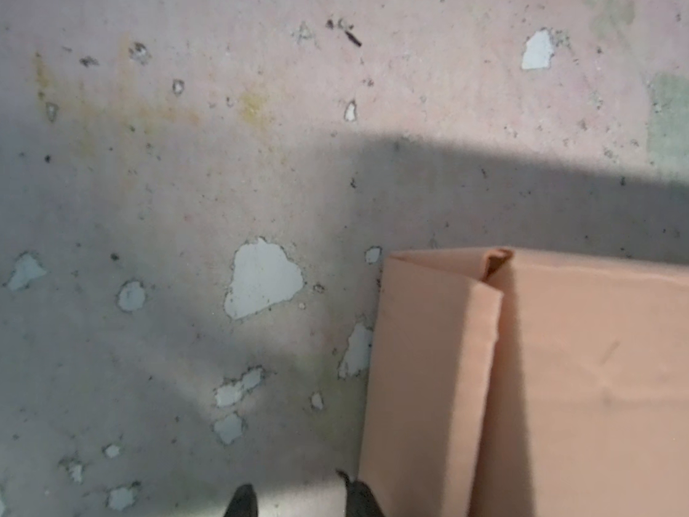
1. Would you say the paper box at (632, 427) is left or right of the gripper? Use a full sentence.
With the gripper as reference, the paper box at (632, 427) sits to the right.
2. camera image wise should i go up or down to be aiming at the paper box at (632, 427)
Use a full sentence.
For the fingers to point right at the paper box at (632, 427), the wrist-cam view says move up.
